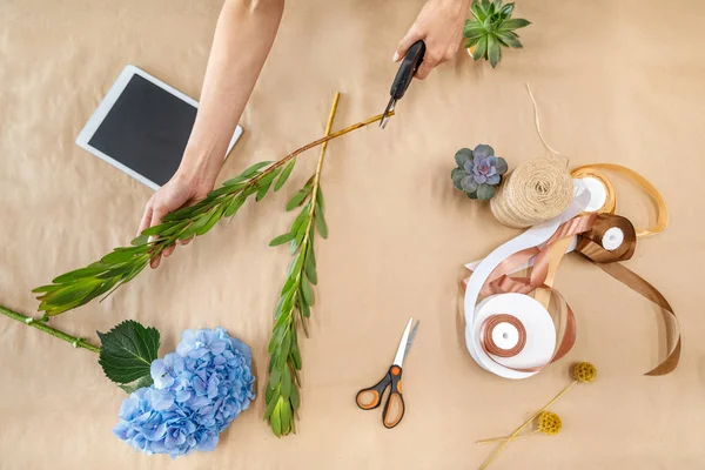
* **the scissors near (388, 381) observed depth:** 3.9 ft
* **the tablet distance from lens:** 4.2 ft
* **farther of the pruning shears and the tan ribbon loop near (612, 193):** The tan ribbon loop
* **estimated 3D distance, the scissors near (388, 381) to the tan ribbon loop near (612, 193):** 1.8 ft
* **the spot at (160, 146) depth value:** 4.1 ft
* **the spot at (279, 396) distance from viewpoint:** 3.8 ft
